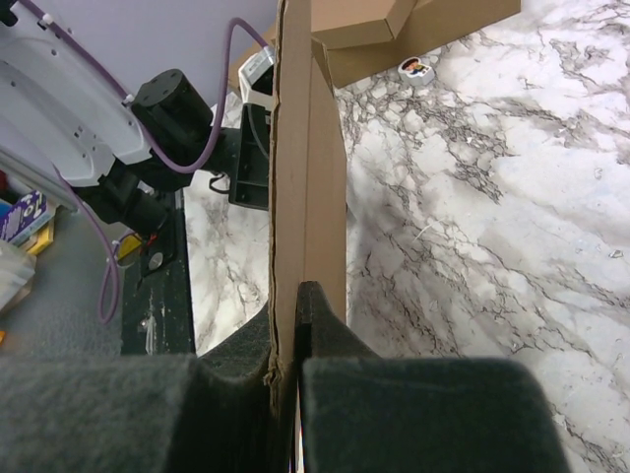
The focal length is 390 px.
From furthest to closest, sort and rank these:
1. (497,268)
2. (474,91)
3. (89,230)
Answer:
(89,230), (474,91), (497,268)

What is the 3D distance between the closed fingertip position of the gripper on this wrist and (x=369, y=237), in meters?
0.28

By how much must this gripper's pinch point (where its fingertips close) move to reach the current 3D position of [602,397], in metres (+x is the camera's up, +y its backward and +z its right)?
(-0.089, -0.109, 0.200)

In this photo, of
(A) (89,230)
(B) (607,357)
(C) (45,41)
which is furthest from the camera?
(A) (89,230)

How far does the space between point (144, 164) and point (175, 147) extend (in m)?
0.06

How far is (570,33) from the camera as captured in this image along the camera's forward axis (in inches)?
16.71

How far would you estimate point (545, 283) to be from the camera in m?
0.31

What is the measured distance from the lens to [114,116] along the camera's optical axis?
0.42 meters

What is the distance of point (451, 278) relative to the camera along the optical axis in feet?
1.16

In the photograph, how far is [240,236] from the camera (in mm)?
538

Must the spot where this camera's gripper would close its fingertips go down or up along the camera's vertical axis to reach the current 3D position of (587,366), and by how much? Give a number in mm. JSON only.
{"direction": "down", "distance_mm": 72}

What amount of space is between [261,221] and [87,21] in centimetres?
50.6

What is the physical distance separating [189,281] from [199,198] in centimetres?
15.5

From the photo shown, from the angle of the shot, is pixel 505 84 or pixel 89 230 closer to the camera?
pixel 505 84

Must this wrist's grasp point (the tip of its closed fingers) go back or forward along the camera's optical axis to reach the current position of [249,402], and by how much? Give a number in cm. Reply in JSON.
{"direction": "back", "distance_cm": 10.2}

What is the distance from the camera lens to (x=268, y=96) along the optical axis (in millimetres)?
407

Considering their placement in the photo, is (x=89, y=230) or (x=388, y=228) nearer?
(x=388, y=228)

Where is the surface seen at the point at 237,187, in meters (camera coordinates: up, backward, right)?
(0.050, -0.386, -0.079)

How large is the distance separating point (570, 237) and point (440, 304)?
12.0 centimetres

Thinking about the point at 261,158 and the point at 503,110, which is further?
the point at 503,110

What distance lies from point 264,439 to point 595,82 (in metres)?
0.46

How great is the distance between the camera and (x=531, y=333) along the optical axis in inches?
11.78

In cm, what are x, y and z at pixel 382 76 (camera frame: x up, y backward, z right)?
(23.3, -55.5, 9.4)

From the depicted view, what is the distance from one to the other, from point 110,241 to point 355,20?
56.7cm

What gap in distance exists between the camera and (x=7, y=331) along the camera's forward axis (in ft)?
2.46

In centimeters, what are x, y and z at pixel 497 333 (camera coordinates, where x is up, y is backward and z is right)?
(-7.7, -31.1, 14.6)

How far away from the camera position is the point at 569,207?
33.1 cm
